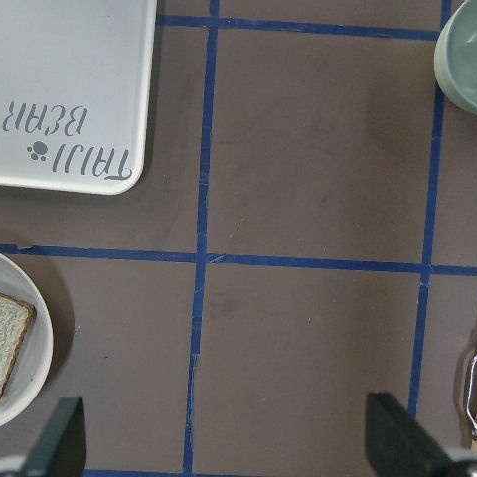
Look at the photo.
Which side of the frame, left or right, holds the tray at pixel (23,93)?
Left.
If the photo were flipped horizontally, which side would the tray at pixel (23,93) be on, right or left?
Right.
